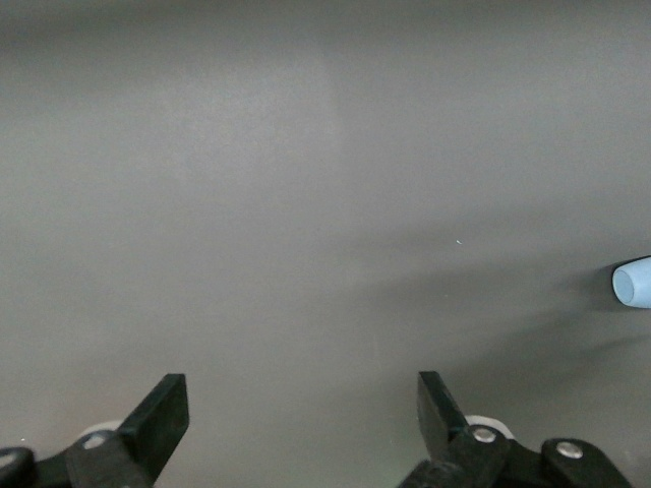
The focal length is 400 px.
Query: Is the spot at (172, 413) nearer the camera than the spot at (479, 337), or is it the reverse?
Result: The spot at (172, 413).
Query: How long would a straight line from the spot at (565, 214) to the spot at (311, 425) be?
Result: About 478 mm.
Query: Looking at this photo, is the spot at (311, 425) farther from the camera than the spot at (130, 171)? True or false?
Result: True.
